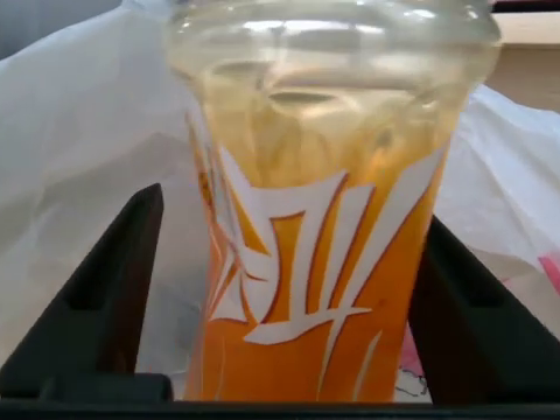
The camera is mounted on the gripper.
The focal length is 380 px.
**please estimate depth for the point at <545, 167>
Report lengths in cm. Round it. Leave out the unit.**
19

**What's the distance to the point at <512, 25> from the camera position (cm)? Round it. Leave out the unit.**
27

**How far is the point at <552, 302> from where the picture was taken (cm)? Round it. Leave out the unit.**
20

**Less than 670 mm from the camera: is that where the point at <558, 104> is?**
Yes.

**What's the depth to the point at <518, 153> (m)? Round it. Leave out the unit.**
0.19

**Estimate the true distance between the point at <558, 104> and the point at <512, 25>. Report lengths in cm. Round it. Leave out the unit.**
11

